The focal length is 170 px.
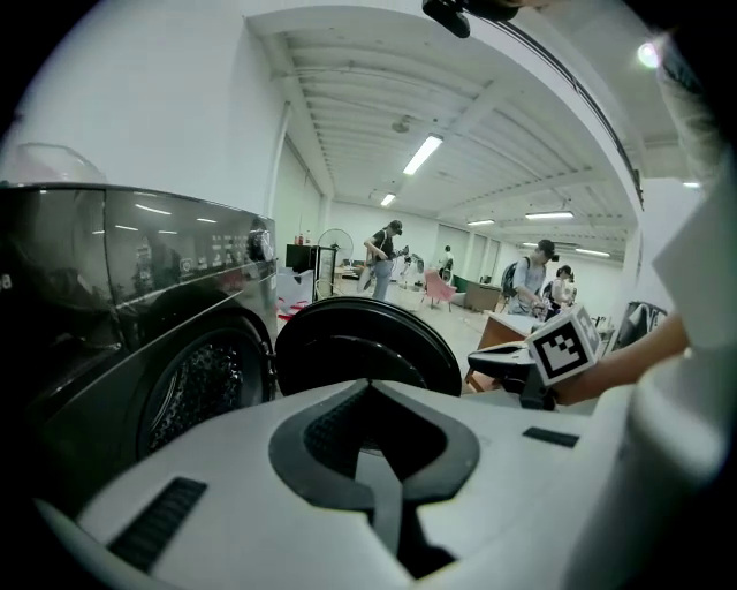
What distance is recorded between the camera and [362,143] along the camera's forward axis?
2492 mm

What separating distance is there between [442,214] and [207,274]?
6.467 metres

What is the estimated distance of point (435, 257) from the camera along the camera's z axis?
229.03 inches

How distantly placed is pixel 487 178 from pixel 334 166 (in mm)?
3385

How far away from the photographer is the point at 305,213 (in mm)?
3663

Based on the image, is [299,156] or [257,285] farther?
[299,156]

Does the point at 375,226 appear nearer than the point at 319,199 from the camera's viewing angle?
No

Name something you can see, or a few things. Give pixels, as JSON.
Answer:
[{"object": "open door", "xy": [369, 347]}]

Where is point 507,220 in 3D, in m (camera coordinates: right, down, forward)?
(4.732, -2.485, 4.792)

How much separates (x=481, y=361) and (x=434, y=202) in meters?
5.982

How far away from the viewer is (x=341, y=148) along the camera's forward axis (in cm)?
270.0

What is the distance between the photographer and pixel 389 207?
556.8cm

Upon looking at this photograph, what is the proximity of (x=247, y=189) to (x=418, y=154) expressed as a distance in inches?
89.20

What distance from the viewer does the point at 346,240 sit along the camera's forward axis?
12.291 feet

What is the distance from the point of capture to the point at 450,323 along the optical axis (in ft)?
10.946

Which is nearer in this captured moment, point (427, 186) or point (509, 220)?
point (427, 186)

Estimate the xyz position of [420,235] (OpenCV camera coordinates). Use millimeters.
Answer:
(1782, -1984, 5717)

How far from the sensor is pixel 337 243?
367.2 cm
